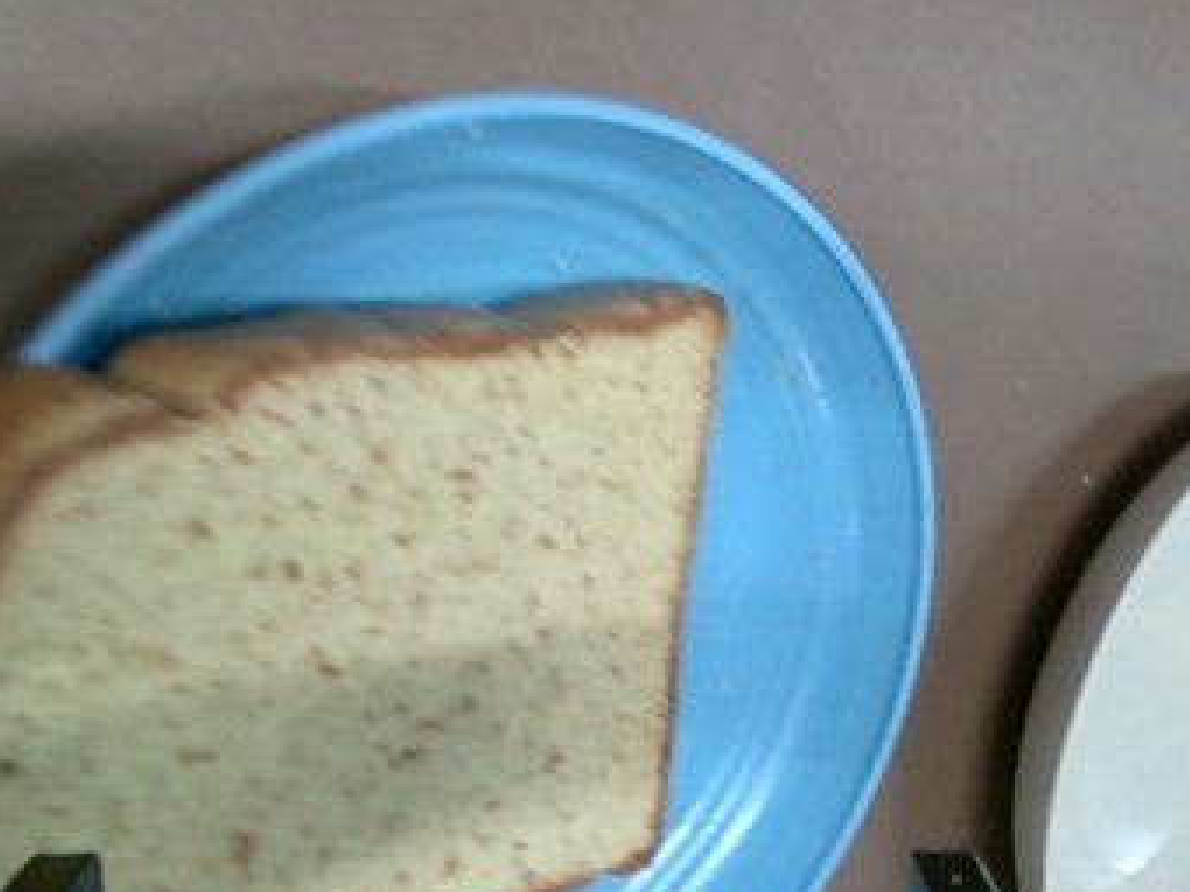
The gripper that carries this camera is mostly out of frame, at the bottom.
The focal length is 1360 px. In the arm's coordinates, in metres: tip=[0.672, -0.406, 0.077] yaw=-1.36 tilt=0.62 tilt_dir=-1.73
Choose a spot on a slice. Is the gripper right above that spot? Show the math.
Slice: pixel (285, 613)
Where the gripper would land: (366, 727)
Error right in the image ≈ -0.011 m
Error up in the image ≈ 0.022 m
Image right, in the arm's axes = (cos(yaw), sin(yaw)) = (cos(-1.36), sin(-1.36)) = (0.209, -0.978)
Image up, in the arm's axes = (-sin(yaw), cos(yaw)) = (0.978, 0.209)
Move = error right × image right + error up × image up = -0.011 × (0.209, -0.978) + 0.022 × (0.978, 0.209) = (0.019, 0.015) m
Goal = tip + move = (0.672, -0.406) + (0.019, 0.015) = (0.691, -0.391) m
Length of the move = √(0.019² + 0.015²) = 0.024 m
Lined up (within 0.02 m)? 0.024 ≥ 0.02, so no
